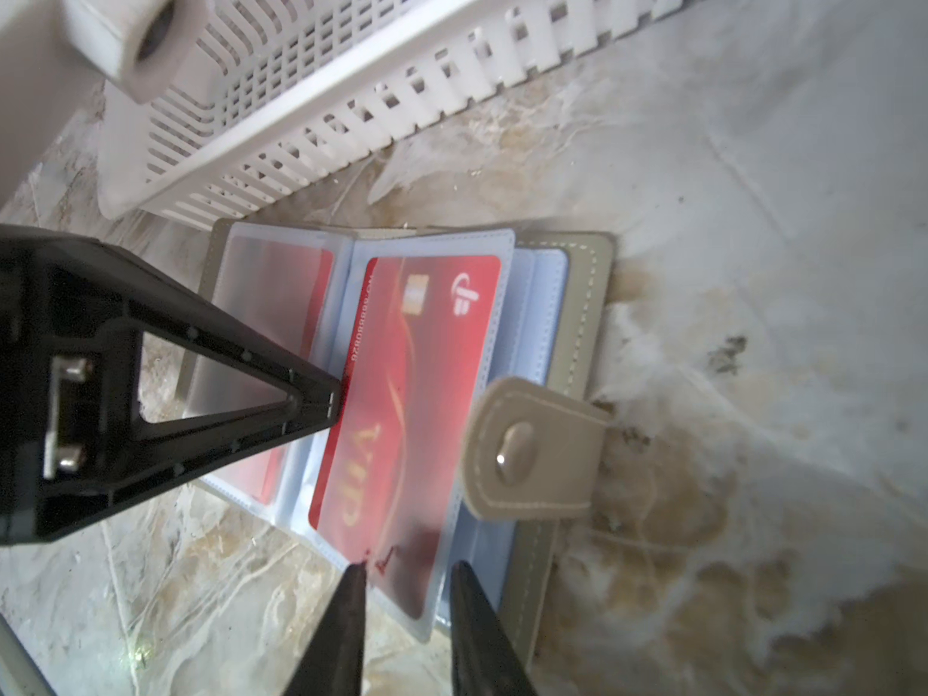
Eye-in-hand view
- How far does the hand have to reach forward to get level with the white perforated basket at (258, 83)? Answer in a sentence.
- In the pointing direction, the distance still to close between the jaws and the white perforated basket at (258, 83) is 15.8 centimeters.
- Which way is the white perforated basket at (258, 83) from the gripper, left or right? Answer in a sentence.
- Compared with the jaws, the white perforated basket at (258, 83) is off to the left.
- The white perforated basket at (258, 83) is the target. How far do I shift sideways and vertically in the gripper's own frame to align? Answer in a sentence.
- The alignment correction needed for the white perforated basket at (258, 83) in gripper coordinates is 7.2 centimeters left and 11.1 centimeters up.
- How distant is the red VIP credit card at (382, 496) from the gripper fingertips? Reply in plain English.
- Straight-line range from the fingertips to the red VIP credit card at (382, 496): 2.3 centimeters.
